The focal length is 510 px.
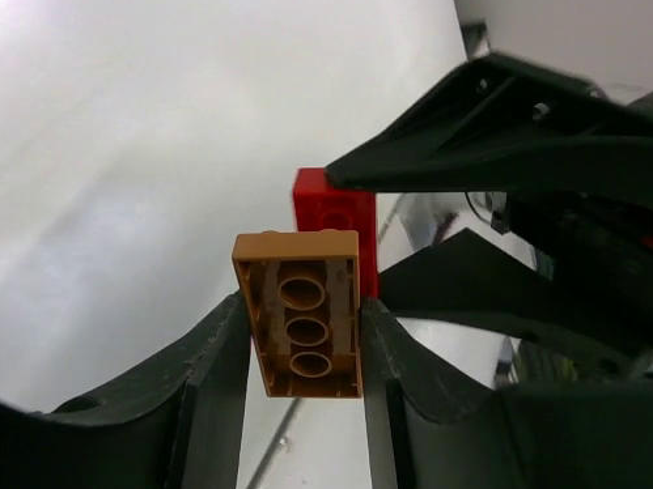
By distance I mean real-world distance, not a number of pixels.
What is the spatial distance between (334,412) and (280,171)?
247mm

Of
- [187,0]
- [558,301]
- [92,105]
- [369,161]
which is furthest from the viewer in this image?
[187,0]

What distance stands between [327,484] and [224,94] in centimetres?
37.9

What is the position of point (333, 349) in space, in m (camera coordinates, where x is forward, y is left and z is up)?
(0.157, -0.002, -0.032)

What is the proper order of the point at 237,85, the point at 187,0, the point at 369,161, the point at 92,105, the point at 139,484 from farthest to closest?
the point at 237,85, the point at 187,0, the point at 92,105, the point at 369,161, the point at 139,484

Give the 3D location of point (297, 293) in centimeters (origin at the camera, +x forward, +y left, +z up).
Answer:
(14.2, 0.8, -1.4)

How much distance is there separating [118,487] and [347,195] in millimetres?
146

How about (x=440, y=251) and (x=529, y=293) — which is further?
(x=440, y=251)

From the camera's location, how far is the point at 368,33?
1.753 feet

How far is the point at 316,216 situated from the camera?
0.20 metres

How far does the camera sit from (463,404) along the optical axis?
0.239ft

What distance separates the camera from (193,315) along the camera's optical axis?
36.1 centimetres

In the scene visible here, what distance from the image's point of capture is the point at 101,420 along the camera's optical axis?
6.1cm

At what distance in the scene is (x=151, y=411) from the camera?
0.226 feet

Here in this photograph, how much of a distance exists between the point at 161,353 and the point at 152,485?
38mm

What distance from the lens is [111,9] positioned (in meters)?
0.30

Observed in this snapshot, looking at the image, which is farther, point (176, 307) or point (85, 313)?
point (176, 307)

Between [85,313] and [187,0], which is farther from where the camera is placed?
[187,0]

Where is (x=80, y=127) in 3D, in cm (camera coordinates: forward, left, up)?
(28.6, 13.8, 6.6)

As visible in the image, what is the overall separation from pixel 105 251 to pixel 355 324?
0.21 meters

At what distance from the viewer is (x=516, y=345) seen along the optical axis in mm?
1037

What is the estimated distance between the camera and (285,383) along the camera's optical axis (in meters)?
0.17

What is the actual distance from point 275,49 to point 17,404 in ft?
1.02
